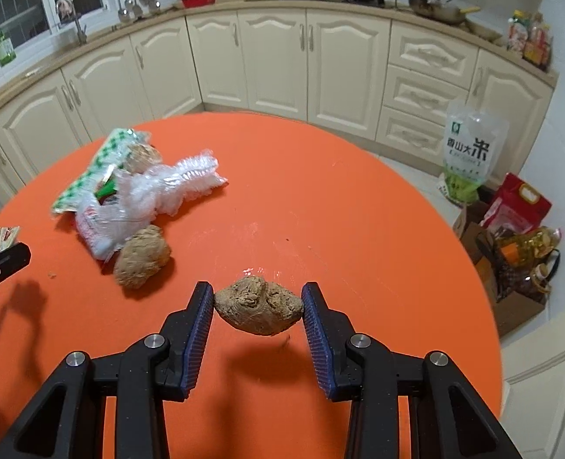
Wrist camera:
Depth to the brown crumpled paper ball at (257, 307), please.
112 millimeters
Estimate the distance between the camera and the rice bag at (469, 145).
1007 millimeters
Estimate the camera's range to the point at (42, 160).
904 millimeters
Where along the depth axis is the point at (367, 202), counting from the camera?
223 millimeters
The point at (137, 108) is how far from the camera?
1328 millimeters
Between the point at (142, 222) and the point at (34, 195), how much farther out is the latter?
56 millimeters
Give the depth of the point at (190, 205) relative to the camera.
223 millimeters
